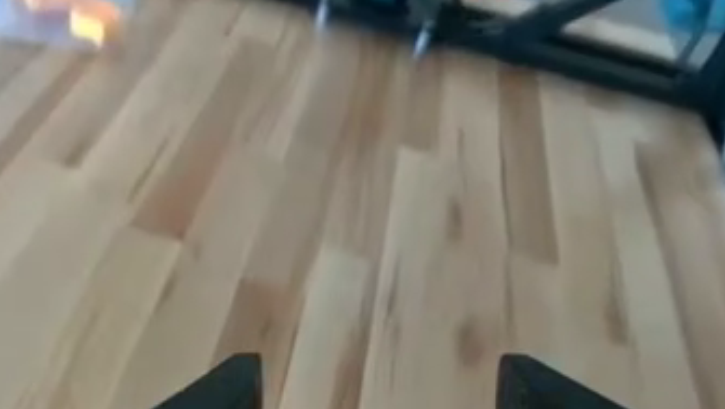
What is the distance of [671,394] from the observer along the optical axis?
1.499ft

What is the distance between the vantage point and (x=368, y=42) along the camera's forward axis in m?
0.73

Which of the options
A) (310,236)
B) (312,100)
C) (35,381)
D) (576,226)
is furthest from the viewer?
(312,100)

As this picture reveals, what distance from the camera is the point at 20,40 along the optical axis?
0.59m

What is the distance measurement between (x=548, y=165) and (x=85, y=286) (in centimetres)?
40.5

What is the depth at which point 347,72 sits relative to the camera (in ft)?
2.21

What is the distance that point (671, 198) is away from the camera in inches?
25.20

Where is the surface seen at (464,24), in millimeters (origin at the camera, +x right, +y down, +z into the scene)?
(105, -186, 760)

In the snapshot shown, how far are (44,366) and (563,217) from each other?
1.331 ft

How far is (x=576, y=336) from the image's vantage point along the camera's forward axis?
47.8cm

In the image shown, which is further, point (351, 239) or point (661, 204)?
point (661, 204)

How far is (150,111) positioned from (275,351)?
0.25 metres

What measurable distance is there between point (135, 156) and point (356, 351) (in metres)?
0.23

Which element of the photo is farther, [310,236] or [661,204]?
[661,204]

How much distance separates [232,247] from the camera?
46.8cm

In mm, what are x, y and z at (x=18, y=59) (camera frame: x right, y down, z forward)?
(-283, -118, 571)

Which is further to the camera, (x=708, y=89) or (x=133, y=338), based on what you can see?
(x=708, y=89)

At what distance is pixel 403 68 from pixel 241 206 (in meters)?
0.28

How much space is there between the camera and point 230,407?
3.18 inches

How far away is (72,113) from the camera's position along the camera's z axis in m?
0.54

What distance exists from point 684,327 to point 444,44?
391mm

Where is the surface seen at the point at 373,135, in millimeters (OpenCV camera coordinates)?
(8, -57, 606)

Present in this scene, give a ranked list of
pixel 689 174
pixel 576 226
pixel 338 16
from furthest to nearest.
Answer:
pixel 338 16
pixel 689 174
pixel 576 226
